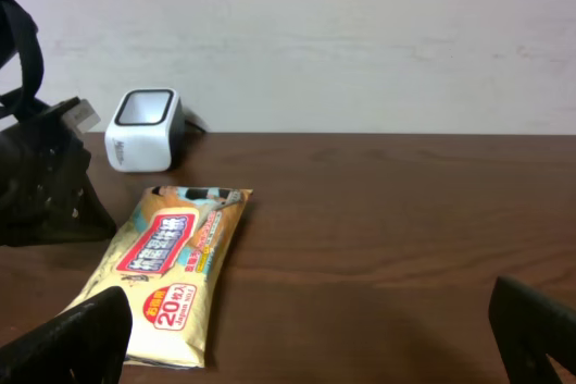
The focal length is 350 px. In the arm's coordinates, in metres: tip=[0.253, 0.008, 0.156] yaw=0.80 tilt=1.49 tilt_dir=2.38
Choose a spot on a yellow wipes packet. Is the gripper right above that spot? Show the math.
Yellow wipes packet: pixel (162, 259)
Spot straight below the gripper: below the picture
Error right in the picture ≈ -0.120 m
Error up in the picture ≈ 0.157 m
Picture right, in the arm's axes = (cos(yaw), sin(yaw)) = (cos(0.80), sin(0.80)) = (0.697, 0.717)
Picture up, in the arm's axes = (-sin(yaw), cos(yaw)) = (-0.717, 0.697)
Move = error right · picture right + error up · picture up = -0.120 · (0.697, 0.717) + 0.157 · (-0.717, 0.697) = (-0.196, 0.023) m
Target = tip + move = (0.253, 0.008) + (-0.196, 0.023) = (0.057, 0.031) m
Length of the move = √((-0.196)² + 0.023²) = 0.197 m
Lined up (within 0.02 m)? 0.197 ≥ 0.02, so no
